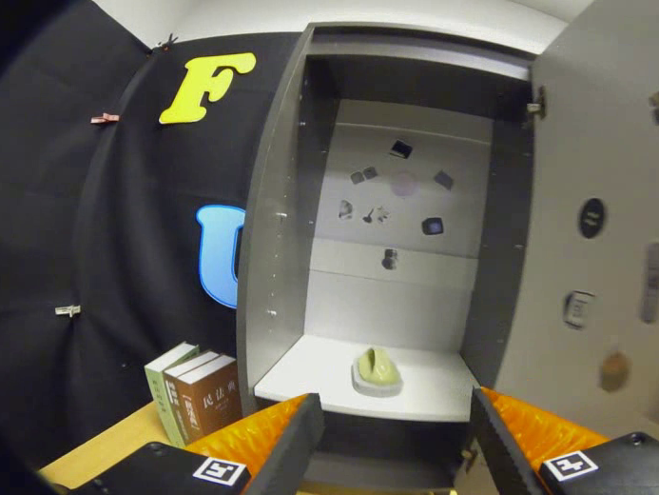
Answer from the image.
1. In this picture, how far from the camera is the tall grey open cabinet at 390,223? I need it in cm. Roughly is fine. Tell me briefly.
It's 65 cm away.
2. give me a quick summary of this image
A gripper with orange fingers faces an open grey cabinet holding a pale green item in a clear container, with books and a black cloth bearing big letters to the left.
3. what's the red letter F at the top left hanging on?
The F is yellow, not red, and it's on a black cloth.
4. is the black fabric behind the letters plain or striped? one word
Plain
